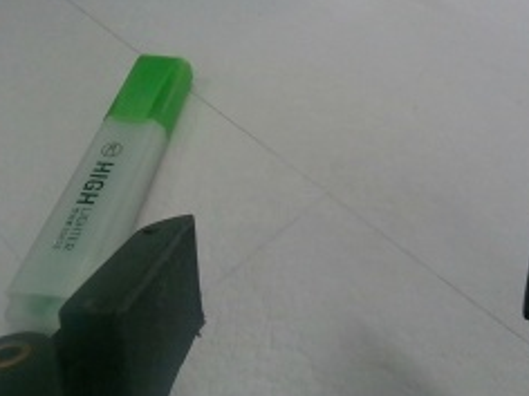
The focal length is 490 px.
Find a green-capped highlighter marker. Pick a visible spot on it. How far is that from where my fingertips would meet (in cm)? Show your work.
Where the fingertips would meet: pixel (358, 247), depth ≈ 11.2 cm
Green-capped highlighter marker: pixel (90, 224), depth ≈ 15.1 cm
Forward = object depth - fingertip depth = 15.1 - 11.2 = 3.9 cm
Right of the fingertips ≈ -8.0 cm
Down from the fingertips ≈ -0.5 cm
Straight-line distance = √(forward² + right² + down²) = √(3.9² + (-8.0)² + (-0.5)²) = 8.9 cm
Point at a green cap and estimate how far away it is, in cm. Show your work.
Pixel: (151, 99)
Opposite edges: (126, 80), (182, 103)
Size in the image = √((182 - 126)² + (103 - 80)²) = 61 px
Actual size ≈ 2.3 cm
Depth = focal length × actual size / size in the image = 490 × 2.3 / 61 = 18.5 cm
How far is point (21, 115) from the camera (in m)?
0.202
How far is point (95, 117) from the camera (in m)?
0.201
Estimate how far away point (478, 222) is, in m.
0.174
